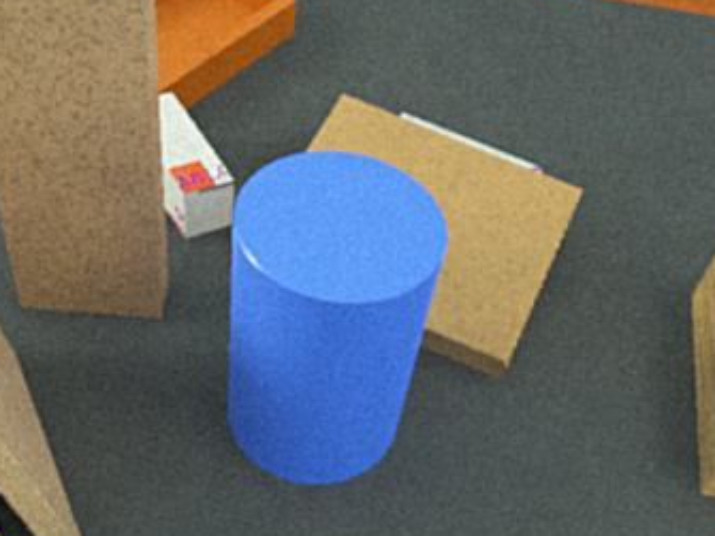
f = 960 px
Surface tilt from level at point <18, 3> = 90°
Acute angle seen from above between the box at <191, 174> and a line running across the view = 59°
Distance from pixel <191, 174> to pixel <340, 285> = 13.2 cm
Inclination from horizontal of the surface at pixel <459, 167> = 11°
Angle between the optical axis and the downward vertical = 44°
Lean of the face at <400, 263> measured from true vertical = 90°
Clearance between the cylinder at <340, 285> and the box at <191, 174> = 6.0 cm
